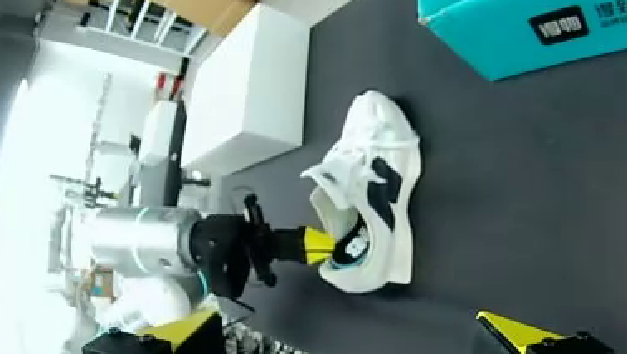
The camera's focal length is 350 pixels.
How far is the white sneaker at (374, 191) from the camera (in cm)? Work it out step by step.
Physical size ~ 13.5 cm
Edges: (312, 191), (412, 191)
Apparent size = 412 - 312 = 100 px
Distance = focal length * physical size / apparent size = 350 * 13.5 / 100 = 47.2 cm
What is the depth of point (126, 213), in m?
0.447
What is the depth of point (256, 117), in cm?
63.2
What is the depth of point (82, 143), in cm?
355.5
